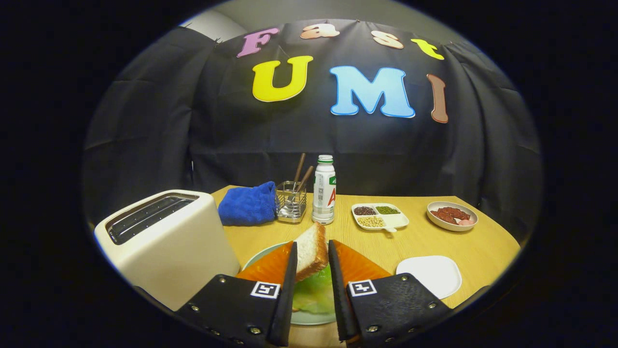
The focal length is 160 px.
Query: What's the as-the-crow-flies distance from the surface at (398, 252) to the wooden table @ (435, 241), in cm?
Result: 12.1 cm
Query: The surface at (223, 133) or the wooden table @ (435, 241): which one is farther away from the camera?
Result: the surface at (223, 133)
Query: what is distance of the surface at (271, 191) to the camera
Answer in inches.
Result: 19.8 in
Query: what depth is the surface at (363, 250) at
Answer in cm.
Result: 30.1 cm
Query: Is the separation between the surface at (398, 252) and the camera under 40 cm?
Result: yes
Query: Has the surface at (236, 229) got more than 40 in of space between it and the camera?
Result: no
